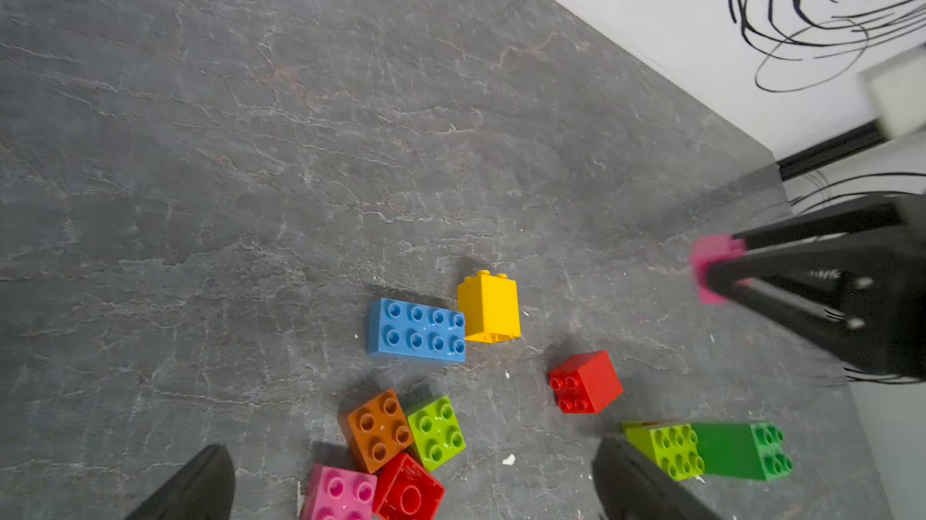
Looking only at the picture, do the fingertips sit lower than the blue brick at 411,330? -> Yep.
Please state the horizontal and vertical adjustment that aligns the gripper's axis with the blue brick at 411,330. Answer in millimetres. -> 1 millimetre right, 74 millimetres down.
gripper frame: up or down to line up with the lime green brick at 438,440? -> Down.
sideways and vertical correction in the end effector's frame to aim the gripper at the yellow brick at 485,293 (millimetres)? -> 53 millimetres right, 67 millimetres down.
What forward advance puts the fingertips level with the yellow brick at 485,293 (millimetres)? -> Approximately 168 millimetres.
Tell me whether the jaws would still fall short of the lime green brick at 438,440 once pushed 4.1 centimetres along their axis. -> yep
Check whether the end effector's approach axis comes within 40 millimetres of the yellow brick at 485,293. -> nope
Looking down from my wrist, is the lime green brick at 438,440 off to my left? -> nope
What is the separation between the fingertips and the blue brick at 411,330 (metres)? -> About 0.157 metres.
